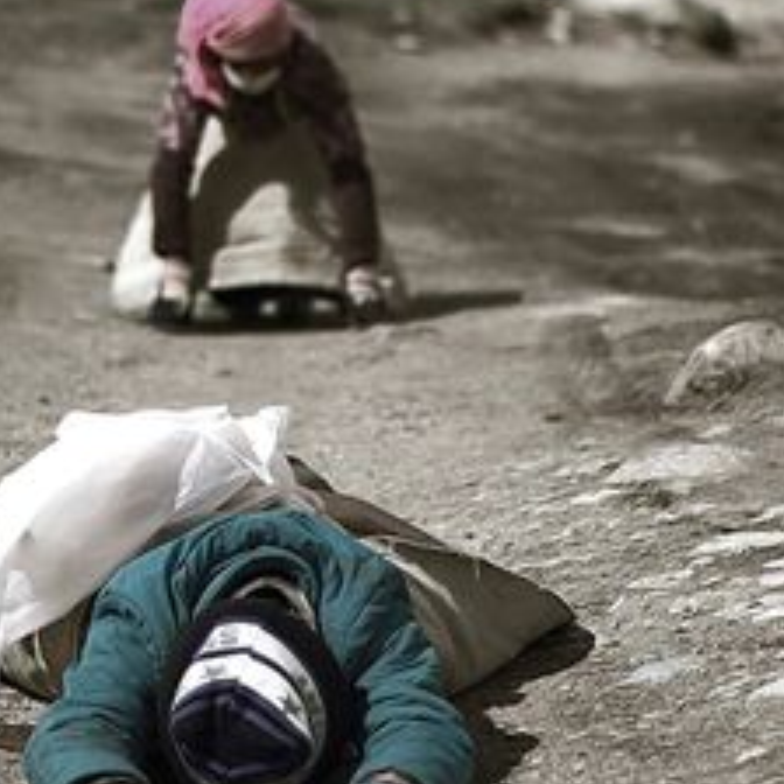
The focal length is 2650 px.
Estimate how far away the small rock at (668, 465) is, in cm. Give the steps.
Opposite edges: (624, 460), (742, 472)
True size ≈ 25.6 cm
Size in the image = √((742 - 624)² + (472 - 460)²) = 119 px
Depth = focal length · true size / size in the image = 2650 · 25.6 / 119 = 570.1 cm
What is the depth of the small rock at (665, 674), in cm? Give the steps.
Opposite edges: (621, 680), (700, 664)
True size ≈ 13.5 cm
Size in the image = √((700 - 621)² + (680 - 664)²) = 81 px
Depth = focal length · true size / size in the image = 2650 · 13.5 / 81 = 441.7 cm
